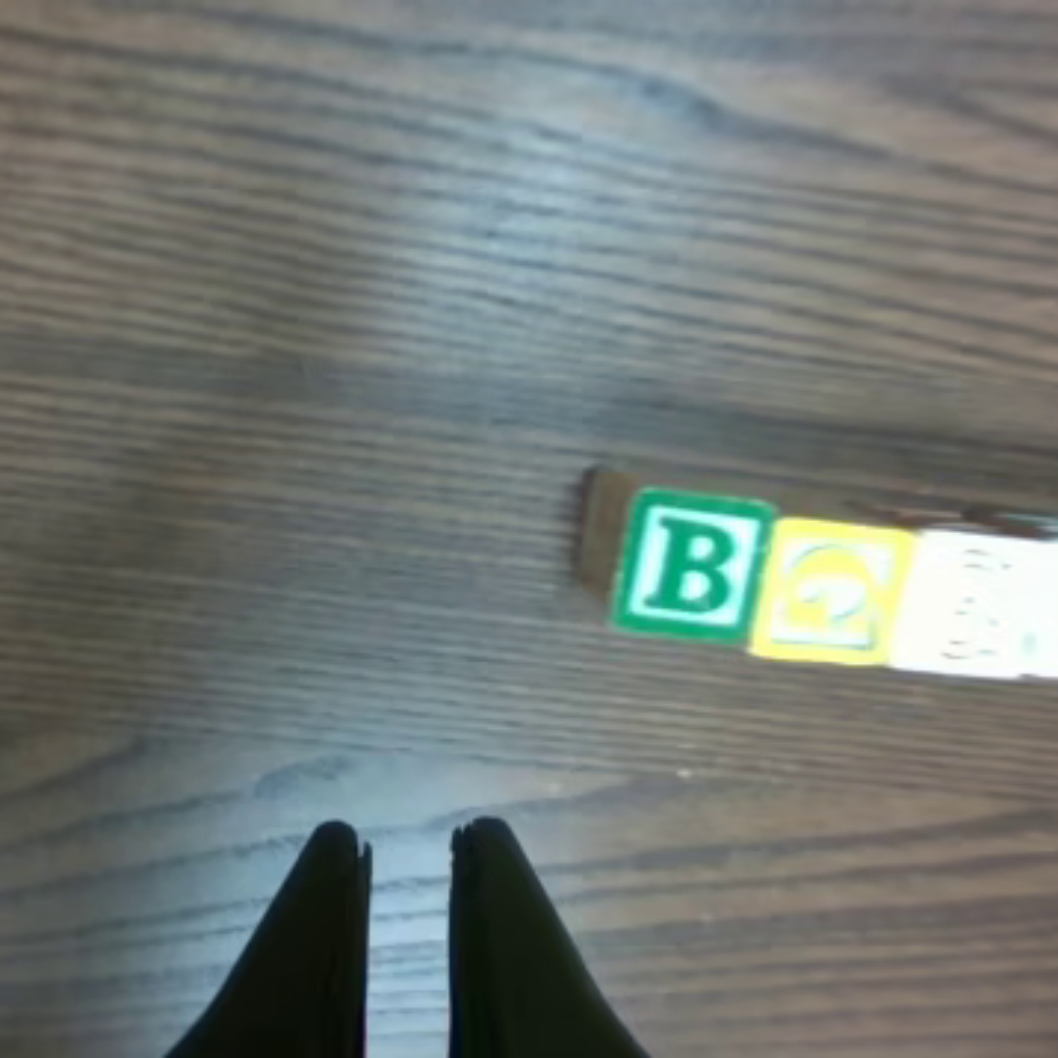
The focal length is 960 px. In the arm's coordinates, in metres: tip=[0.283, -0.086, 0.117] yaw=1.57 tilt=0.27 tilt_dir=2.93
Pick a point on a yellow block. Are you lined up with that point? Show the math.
Yellow block: at (837, 565)
Where the gripper would land: (360, 574)
Gap right in the image ~ 0.096 m
Gap up in the image ~ 0.008 m
Image right, in the arm's axes = (cos(yaw), sin(yaw)) = (cos(1.57), sin(1.57)) = (0.001, 1.000)
Image up, in the arm's axes = (-sin(yaw), cos(yaw)) = (-1.000, 0.001)
Move = gap right * image right + gap up * image up = 0.096 * (0.001, 1.000) + 0.008 * (-1.000, 0.001) = (-0.008, 0.096) m
Goal = tip + move = (0.283, -0.086) + (-0.008, 0.096) = (0.275, 0.010) m
Distance to move = sqrt((-0.008)**2 + 0.096**2) = 0.096 m
Lined up (within 0.02 m)? 0.096 >= 0.02, so no
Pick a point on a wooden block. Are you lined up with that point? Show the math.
Wooden block: at (967, 604)
Where the gripper would land: (360, 574)
Gap right in the image ~ 0.125 m
Gap up in the image ~ 0.000 m
Image right, in the arm's axes = (cos(yaw), sin(yaw)) = (cos(1.57), sin(1.57)) = (0.001, 1.000)
Image up, in the arm's axes = (-sin(yaw), cos(yaw)) = (-1.000, 0.001)
Move = gap right * image right + gap up * image up = 0.125 * (0.001, 1.000) + 0.000 * (-1.000, 0.001) = (0.000, 0.125) m
Goal = tip + move = (0.283, -0.086) + (0.000, 0.125) = (0.283, 0.039) m
Distance to move = sqrt(0.000**2 + 0.125**2) = 0.125 m
Lined up (within 0.02 m)? 0.125 >= 0.02, so no
